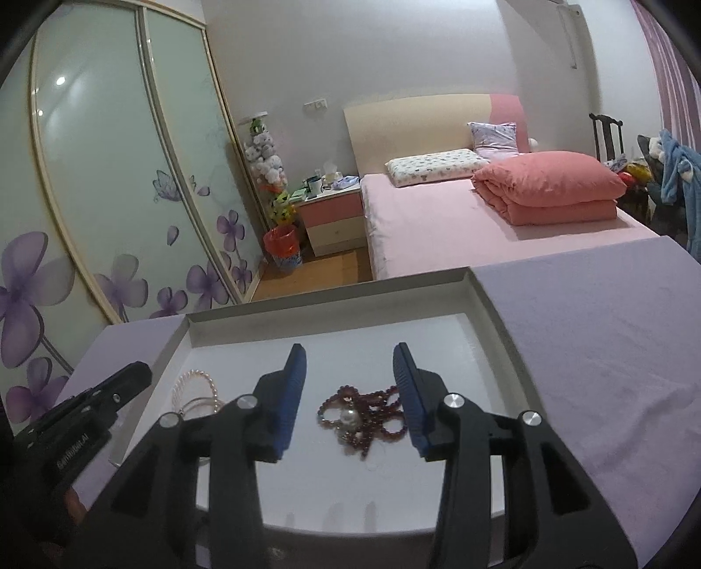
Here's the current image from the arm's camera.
Prompt: The white shallow tray at (246, 326) and the white pearl at (349, 416): which one is nearer to the camera? Reply in plain English.
Response: The white pearl is closest.

Prompt: How much more remote from the camera is pixel (228, 122) than pixel (166, 166)? Reply in plain English.
Response: 60.5 cm farther.

Prompt: Pixel (193, 407) is how far from the white shallow tray at (246, 326)? Reply in plain English.
Response: 10.6 cm or so.

Prompt: What's the distance from my viewpoint to pixel (261, 295)? Reply in plain English.
Response: The camera is 179.5 cm from pixel (261, 295).

Prompt: i need the depth for pixel (512, 121)
Reply in plain English.
Response: Around 156.1 cm.

Prompt: When you look at this picture and think about how far things are from the camera, which would you say is nearer, pixel (193, 407) or pixel (310, 451)? Reply in plain English.
Response: Going with pixel (310, 451).

Prompt: What's the distance from my viewpoint to pixel (560, 173)? Reply in plain English.
Response: It's roughly 77.8 cm from the lens.

